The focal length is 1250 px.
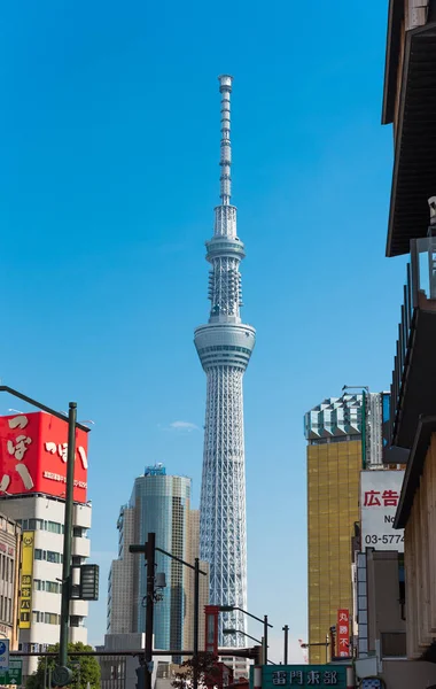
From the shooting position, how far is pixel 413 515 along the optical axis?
3216 cm

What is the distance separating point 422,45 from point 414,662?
25.1 metres

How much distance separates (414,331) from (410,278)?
152cm

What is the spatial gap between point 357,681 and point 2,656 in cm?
1859

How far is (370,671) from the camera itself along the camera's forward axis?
43.8 metres

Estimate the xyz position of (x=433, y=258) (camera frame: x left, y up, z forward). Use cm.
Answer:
(-345, 137, 2008)

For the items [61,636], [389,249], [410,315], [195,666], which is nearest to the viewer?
[410,315]

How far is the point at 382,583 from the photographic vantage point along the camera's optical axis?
51594mm

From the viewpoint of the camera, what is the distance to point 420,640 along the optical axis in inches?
1160

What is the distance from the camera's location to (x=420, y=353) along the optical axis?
21609 mm

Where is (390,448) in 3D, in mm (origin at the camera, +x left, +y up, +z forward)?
(-6802, -4090, 49375)

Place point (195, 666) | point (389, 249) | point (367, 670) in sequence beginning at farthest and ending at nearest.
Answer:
point (195, 666), point (367, 670), point (389, 249)

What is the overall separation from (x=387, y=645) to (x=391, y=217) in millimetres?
21960

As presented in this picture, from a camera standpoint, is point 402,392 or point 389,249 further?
point 389,249

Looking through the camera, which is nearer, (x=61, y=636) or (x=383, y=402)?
(x=61, y=636)

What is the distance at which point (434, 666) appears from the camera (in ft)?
132

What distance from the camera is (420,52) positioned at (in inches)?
844

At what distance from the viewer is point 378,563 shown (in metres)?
51.2

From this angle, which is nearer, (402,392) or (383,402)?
(402,392)

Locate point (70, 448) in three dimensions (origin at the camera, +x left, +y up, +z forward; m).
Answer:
(3.22, -2.27, 27.34)

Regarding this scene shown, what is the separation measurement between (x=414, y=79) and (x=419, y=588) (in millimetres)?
12361

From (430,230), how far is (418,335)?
69.1 inches

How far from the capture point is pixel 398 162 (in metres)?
27.8
